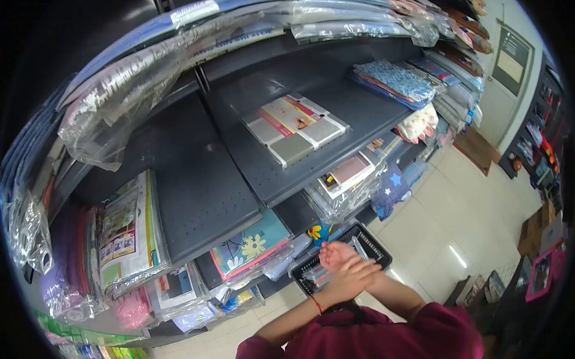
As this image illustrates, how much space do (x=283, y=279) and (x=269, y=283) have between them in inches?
3.99

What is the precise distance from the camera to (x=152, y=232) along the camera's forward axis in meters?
0.373

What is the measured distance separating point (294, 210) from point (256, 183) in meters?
0.305

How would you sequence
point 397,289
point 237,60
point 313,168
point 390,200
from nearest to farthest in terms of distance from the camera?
point 237,60 → point 397,289 → point 313,168 → point 390,200

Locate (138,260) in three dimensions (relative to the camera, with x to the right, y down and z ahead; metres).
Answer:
(-0.354, 0.195, 0.312)

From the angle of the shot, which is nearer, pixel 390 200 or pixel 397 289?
pixel 397 289

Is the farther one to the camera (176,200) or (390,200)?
(390,200)

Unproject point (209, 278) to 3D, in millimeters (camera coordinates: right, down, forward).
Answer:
(-316, 406, 647)

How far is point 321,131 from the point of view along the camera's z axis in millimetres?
522

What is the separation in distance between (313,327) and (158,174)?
701 mm

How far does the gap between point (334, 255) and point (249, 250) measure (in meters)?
0.296

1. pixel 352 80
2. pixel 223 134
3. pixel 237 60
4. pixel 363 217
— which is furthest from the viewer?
pixel 363 217

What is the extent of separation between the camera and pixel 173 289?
1.828ft

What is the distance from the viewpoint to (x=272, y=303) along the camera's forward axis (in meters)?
1.095

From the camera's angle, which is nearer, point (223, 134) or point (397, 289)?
point (397, 289)

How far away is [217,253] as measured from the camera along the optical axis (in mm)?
612

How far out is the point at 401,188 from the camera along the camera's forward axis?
100.1cm

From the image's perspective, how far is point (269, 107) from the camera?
628mm

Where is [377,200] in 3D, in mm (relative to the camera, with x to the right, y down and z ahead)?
(526, 126, 1009)

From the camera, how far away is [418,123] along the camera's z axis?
834mm

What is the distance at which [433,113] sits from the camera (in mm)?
863

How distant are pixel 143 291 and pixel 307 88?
1221 mm

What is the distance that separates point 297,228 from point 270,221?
12.5 centimetres
